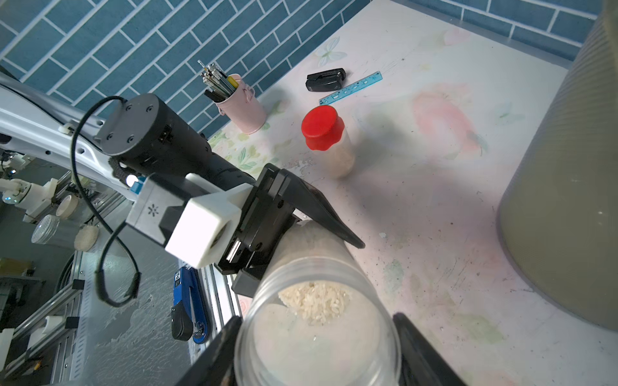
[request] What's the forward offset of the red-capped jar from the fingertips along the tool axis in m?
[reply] ~0.303 m
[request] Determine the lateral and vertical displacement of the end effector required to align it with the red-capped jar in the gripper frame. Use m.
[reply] 0.015 m to the right and 0.030 m up
